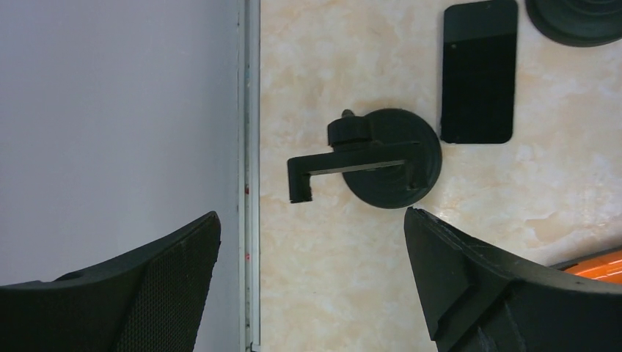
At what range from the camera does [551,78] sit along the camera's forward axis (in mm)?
312

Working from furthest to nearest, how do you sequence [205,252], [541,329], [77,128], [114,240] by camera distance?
[114,240], [77,128], [205,252], [541,329]

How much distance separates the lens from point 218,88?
0.421 meters

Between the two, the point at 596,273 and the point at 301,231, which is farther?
the point at 301,231

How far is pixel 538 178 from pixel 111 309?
370mm

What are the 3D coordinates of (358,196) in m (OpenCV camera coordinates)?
(0.048, 0.023, 0.365)

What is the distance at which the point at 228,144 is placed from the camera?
0.431 m

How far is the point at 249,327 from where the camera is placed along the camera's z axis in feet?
1.430

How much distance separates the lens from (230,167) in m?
0.433

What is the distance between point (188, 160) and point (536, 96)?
38.1 cm

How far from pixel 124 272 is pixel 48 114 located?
227 mm

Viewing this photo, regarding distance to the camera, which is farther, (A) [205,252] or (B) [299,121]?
(B) [299,121]

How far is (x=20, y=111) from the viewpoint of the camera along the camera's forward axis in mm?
215

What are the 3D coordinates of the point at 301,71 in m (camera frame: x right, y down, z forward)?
(-0.019, -0.130, 0.394)

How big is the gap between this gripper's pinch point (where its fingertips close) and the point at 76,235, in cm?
21.9

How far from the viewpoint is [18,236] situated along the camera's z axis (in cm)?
21.6

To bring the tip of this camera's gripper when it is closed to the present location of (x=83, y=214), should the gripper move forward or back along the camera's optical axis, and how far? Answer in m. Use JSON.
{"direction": "forward", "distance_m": 0.108}

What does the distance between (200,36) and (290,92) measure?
129 millimetres

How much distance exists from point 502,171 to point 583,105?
9.5 centimetres

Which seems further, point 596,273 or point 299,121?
point 299,121

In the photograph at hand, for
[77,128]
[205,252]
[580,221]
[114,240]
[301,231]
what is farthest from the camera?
[301,231]

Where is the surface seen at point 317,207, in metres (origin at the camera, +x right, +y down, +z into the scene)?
(0.001, 0.039, 0.393)

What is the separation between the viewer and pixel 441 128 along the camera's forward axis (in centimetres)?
34.0

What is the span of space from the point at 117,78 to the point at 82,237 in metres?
0.141

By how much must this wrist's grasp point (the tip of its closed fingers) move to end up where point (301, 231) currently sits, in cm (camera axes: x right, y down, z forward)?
(-1.9, 5.0, 25.2)

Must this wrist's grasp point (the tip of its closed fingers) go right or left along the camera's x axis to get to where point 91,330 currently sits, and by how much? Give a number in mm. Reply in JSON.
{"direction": "left", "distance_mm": 43}

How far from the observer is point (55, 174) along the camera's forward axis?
236 millimetres
